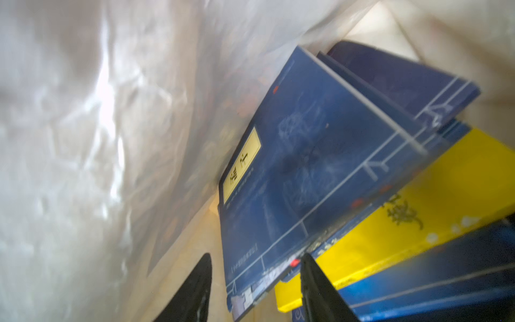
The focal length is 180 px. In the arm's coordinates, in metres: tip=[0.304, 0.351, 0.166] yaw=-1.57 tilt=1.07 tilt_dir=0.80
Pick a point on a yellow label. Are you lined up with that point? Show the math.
Yellow label: pixel (242, 165)
Where the gripper would land if lowered vertically: (294, 252)
Error right in the image ≈ -0.078 m
Error up in the image ≈ 0.062 m
Image right, in the arm's axes = (cos(yaw), sin(yaw)) = (cos(-1.57), sin(-1.57)) = (0.001, -1.000)
Image up, in the arm's axes = (-sin(yaw), cos(yaw)) = (1.000, 0.001)
Move = error right × image right + error up × image up = -0.078 × (0.001, -1.000) + 0.062 × (1.000, 0.001) = (0.062, 0.078) m
Target = tip + move = (0.304, 0.351) + (0.062, 0.078) = (0.366, 0.429) m
Distance to move = √(0.062² + 0.078²) = 0.100 m
Lined up (within 0.02 m)? 0.100 ≥ 0.02, so no
